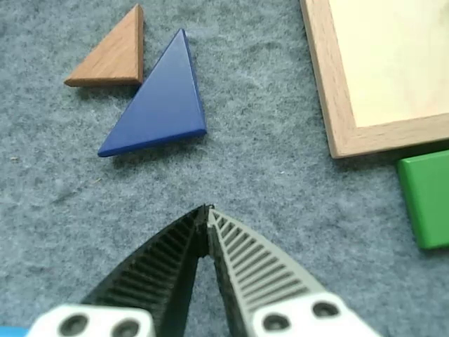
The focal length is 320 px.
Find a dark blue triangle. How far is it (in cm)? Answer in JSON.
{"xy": [158, 105], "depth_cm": 13.4}
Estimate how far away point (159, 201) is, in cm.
14.0
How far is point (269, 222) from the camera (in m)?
0.134
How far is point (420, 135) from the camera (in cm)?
12.2
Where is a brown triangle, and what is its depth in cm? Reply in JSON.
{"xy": [113, 57], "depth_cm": 13.7}
